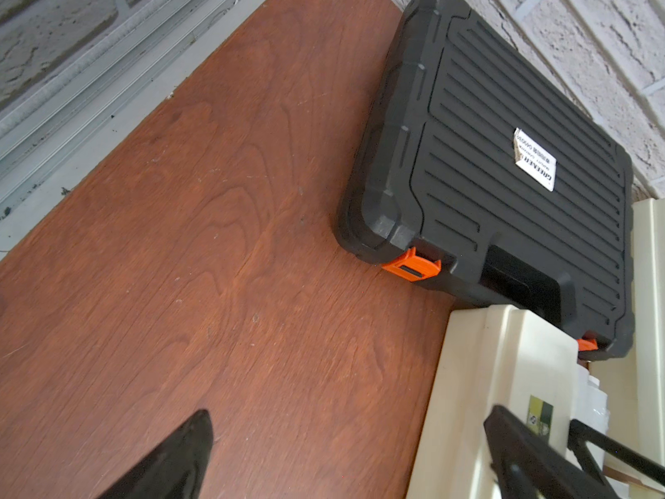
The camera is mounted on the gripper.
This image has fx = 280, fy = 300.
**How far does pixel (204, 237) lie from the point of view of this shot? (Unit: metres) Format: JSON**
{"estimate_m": 0.240}

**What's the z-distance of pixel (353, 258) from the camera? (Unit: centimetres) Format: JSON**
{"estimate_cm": 27.7}

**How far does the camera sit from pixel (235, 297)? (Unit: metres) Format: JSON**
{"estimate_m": 0.238}

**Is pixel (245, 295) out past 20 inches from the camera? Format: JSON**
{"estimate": false}

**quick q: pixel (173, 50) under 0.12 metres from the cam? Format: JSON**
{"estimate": false}

